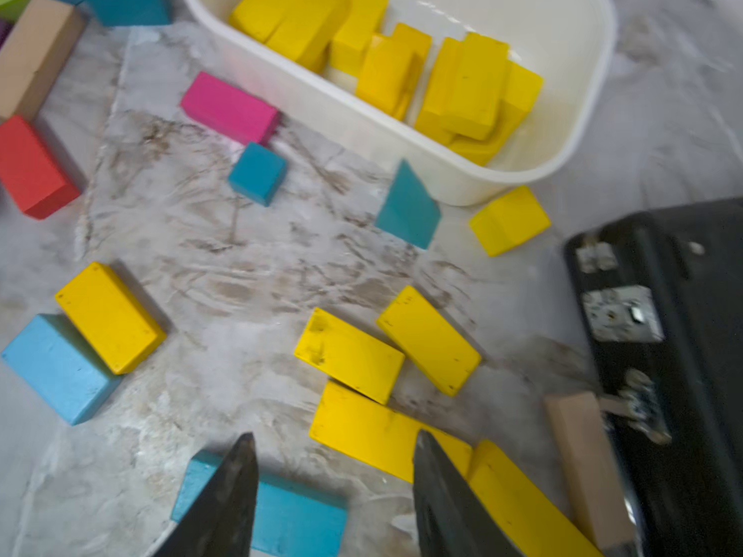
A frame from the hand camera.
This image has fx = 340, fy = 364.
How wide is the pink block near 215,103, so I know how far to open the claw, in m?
0.03 metres

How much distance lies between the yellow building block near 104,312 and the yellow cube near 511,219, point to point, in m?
0.25 metres

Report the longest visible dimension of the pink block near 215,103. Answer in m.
0.06 metres

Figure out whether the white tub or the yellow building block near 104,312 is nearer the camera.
The yellow building block

